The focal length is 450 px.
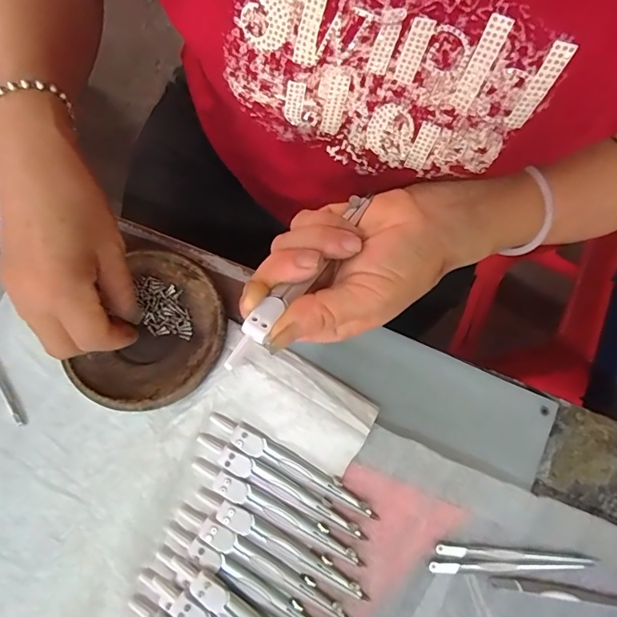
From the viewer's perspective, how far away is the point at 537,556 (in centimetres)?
31.7

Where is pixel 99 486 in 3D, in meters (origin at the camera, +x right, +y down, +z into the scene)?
(-0.141, 0.119, 0.307)

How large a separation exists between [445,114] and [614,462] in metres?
0.281

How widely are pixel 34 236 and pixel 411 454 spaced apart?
10.59 inches

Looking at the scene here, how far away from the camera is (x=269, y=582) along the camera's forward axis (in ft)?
1.010

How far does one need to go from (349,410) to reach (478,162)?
0.579 feet

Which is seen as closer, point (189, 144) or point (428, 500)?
point (428, 500)

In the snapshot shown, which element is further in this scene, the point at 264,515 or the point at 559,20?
the point at 264,515

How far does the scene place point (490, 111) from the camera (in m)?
0.219

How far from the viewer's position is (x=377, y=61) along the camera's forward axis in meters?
0.223

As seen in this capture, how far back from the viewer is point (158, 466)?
0.308 m

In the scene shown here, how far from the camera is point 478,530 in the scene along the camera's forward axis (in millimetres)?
319

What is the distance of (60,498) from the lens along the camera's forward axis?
1.005 feet

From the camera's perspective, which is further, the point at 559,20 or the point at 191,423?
the point at 191,423

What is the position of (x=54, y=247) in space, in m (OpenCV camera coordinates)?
(-0.136, -0.033, 0.236)

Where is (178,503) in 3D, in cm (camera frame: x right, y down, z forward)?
(-8.9, 13.3, 31.5)

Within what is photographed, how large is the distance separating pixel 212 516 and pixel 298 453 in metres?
0.071

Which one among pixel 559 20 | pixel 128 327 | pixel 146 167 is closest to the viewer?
pixel 559 20

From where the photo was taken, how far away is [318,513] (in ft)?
1.029

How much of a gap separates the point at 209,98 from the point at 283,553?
36.8cm

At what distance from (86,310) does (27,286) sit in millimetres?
32

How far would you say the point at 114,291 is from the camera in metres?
0.281

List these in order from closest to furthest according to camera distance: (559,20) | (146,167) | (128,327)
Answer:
(559,20) → (128,327) → (146,167)
